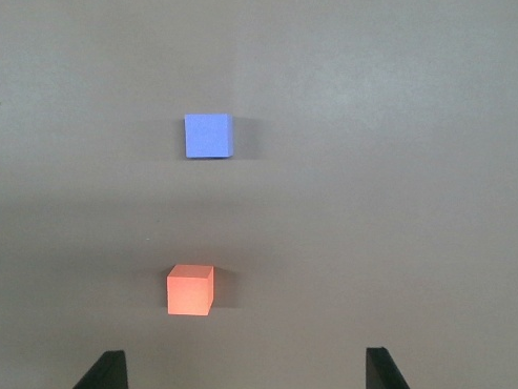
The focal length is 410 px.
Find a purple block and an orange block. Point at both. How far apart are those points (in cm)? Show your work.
Purple block: at (208, 135), depth ≈ 56.8 cm
Orange block: at (189, 288), depth ≈ 62.0 cm
Offset in the image plane ≈ 22.8 cm
Depth offset = 62.0 − 56.8 = 5.2 cm
Straight-line distance = √(offset in the image plane² + depth offset²) = √(22.8² + 5.2²) = 23.4 cm
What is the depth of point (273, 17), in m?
0.591
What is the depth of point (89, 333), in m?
0.701
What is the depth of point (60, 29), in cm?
60.4
